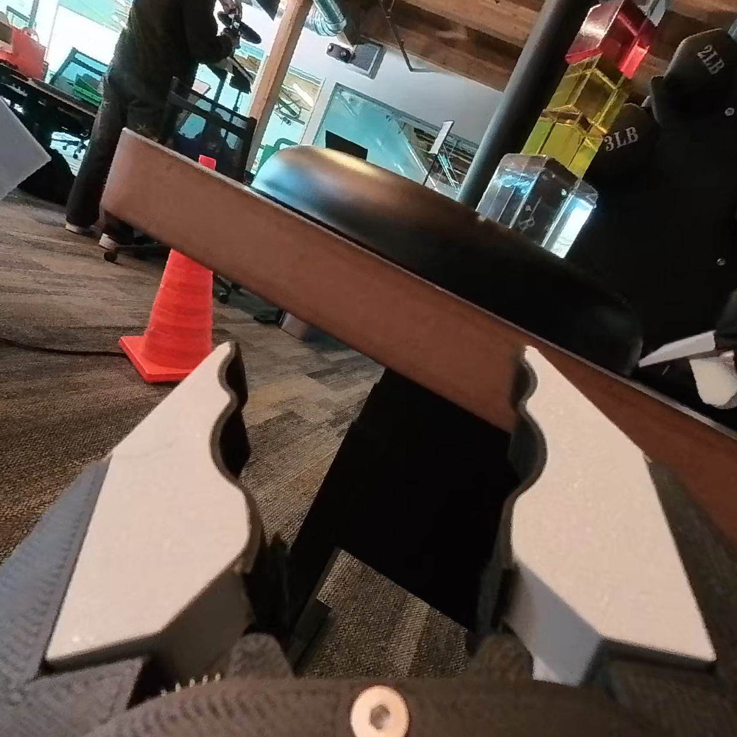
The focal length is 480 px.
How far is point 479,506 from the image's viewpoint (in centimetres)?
20.2

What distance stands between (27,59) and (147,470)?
4.927 metres

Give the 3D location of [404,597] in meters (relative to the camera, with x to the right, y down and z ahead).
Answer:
(0.087, 0.559, 1.106)

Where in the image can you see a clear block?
(537,195)

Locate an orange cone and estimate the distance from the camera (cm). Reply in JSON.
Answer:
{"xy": [178, 312], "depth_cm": 160.0}

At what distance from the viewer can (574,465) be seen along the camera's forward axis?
87mm

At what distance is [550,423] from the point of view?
9.8 centimetres

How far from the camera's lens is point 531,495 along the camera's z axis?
80 millimetres

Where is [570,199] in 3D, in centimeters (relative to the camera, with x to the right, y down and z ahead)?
(9.9, -8.0, 23.3)

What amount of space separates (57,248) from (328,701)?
302.2 cm

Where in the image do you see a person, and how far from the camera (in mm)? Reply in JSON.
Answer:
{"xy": [162, 73], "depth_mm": 2641}

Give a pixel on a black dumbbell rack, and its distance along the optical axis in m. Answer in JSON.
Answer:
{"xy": [708, 171], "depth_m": 0.442}

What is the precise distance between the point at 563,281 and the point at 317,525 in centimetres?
45.7

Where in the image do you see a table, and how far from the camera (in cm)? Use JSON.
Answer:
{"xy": [371, 294], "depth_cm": 15.9}

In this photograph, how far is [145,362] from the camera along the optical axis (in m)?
1.616

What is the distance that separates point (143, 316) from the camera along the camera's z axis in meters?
2.162

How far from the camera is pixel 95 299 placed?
2.081 m

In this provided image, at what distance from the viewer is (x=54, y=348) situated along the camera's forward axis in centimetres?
152.2

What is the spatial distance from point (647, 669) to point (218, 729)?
5.0cm
